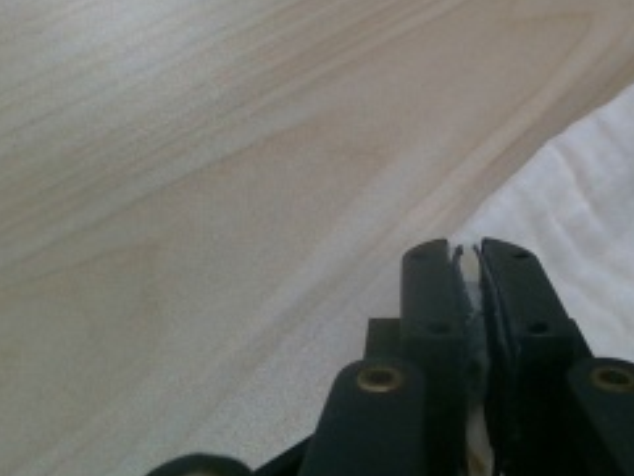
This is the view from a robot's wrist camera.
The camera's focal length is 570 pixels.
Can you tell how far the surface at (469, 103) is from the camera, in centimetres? Approx. 14.1 cm.
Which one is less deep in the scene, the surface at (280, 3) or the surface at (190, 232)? The surface at (190, 232).
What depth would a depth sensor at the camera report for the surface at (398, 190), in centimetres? Approx. 12.9 cm.
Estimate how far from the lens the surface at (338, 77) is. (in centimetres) Approx. 14.5 cm.
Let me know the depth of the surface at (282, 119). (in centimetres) Approx. 13.9 cm.
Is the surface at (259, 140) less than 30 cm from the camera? Yes.
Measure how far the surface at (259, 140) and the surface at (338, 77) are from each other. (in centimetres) Approx. 2.7 cm.
